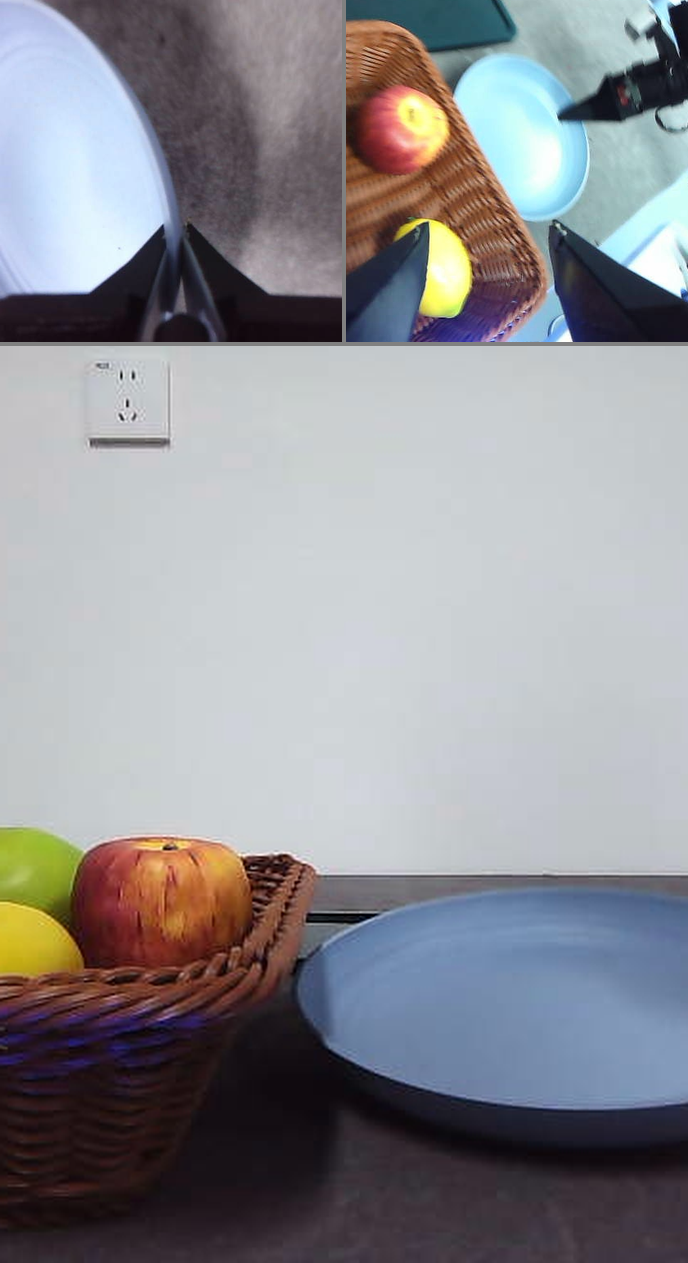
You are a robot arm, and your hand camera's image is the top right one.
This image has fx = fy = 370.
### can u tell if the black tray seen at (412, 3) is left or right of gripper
I'd say left.

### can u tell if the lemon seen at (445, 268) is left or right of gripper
I'd say left.

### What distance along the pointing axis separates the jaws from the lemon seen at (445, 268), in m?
0.118 m more.

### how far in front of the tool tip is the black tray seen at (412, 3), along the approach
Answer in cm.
About 38.8 cm, forward only.

